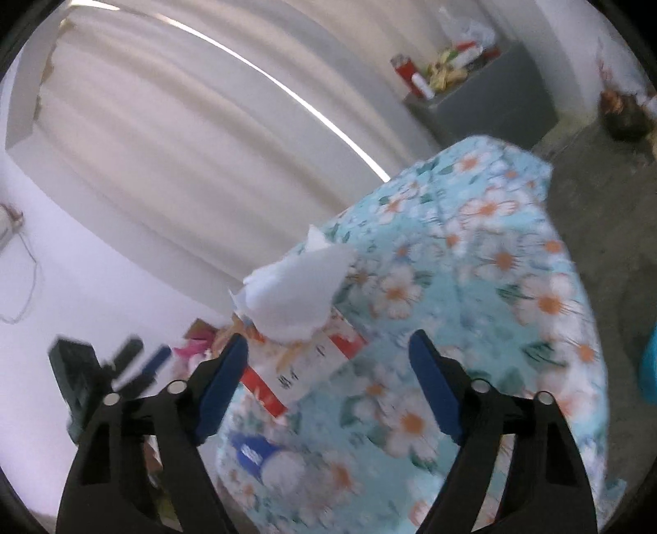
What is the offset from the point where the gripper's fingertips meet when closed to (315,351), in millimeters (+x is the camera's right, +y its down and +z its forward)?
(-14, 63, 172)

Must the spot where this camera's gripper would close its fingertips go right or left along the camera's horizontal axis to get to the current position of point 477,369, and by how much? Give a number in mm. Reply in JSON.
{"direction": "right", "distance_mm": 127}

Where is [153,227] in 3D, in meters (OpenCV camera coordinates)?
(-1.012, -0.257, 1.216)

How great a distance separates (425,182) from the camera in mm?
354

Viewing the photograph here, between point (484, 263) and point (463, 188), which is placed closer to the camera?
point (484, 263)

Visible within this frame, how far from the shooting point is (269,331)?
0.749ft

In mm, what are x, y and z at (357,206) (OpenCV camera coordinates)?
(60, -128, 482)

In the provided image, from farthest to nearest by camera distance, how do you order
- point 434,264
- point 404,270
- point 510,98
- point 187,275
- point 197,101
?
point 187,275 > point 197,101 > point 510,98 > point 404,270 > point 434,264

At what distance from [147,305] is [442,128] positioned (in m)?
1.733

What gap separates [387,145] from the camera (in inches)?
37.61

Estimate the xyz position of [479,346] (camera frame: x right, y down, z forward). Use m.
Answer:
(0.135, 0.065, 0.185)

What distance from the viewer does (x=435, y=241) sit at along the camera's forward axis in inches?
11.05

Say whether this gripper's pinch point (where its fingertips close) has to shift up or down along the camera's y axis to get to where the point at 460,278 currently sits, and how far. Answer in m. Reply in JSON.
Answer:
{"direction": "up", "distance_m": 0.029}

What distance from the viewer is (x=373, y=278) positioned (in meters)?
0.334

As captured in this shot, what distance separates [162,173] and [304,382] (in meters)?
1.265

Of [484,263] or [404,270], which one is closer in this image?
[484,263]

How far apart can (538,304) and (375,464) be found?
0.205m

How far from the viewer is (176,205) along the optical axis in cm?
115.6

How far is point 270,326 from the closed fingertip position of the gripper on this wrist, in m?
0.115

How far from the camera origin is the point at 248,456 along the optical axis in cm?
23.5

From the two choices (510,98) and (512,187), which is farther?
(510,98)

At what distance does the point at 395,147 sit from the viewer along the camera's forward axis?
967 millimetres

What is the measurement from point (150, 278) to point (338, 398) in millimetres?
1287

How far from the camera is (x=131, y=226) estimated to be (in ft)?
3.604

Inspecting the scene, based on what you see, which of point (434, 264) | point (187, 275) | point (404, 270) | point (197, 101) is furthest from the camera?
point (187, 275)

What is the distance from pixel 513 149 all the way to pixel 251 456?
1.786 feet

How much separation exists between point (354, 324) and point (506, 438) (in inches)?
8.94
